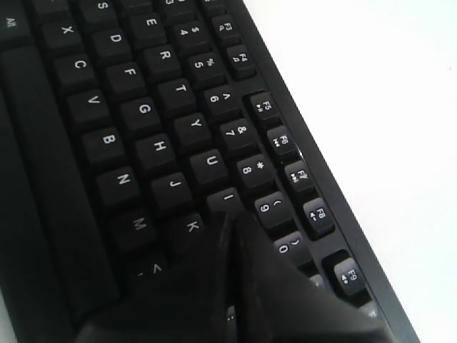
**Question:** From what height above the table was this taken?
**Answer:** 16.9 cm

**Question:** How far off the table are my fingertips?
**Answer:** 4.8 cm

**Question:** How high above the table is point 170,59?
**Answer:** 2.4 cm

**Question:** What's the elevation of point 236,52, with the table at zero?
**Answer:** 2.4 cm

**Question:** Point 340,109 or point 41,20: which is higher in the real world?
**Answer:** point 41,20

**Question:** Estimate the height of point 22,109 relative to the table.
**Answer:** 2.1 cm

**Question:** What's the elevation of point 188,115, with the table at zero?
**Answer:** 2.3 cm

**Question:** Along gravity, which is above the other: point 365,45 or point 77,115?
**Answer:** point 77,115

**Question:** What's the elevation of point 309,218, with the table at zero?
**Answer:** 2.6 cm

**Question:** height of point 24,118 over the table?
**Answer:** 2.1 cm

